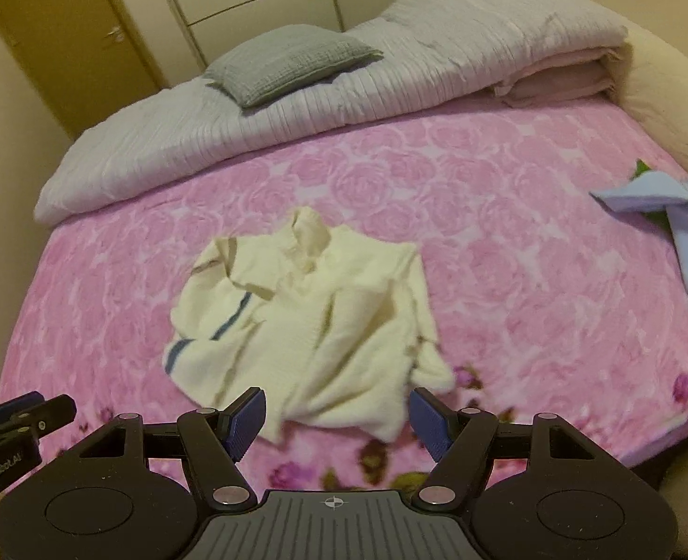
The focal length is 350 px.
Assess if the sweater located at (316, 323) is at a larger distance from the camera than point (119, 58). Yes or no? no
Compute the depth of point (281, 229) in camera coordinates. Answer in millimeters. about 691 mm
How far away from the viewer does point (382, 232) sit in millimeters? about 645 mm
